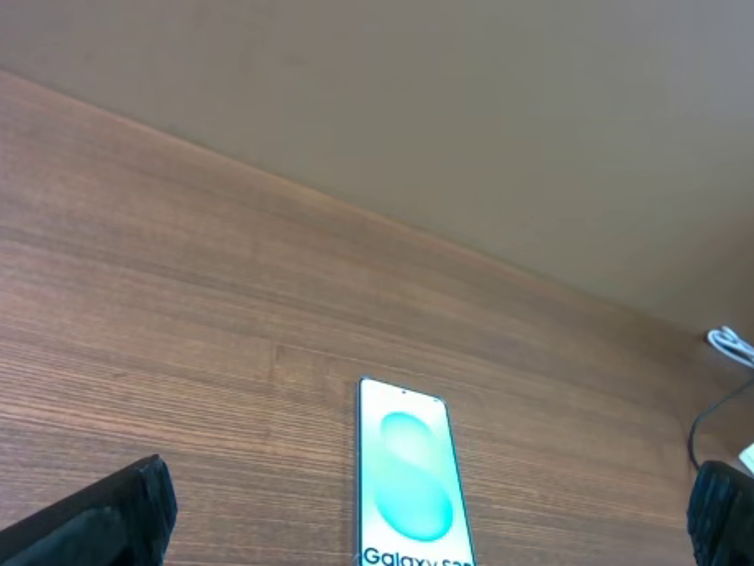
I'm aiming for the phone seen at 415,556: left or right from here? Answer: left
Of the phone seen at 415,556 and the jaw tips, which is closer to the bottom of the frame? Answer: the phone seen at 415,556
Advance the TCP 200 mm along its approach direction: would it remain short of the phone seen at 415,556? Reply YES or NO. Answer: NO
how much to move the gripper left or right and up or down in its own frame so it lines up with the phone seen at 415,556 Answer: 12 mm left; 175 mm down
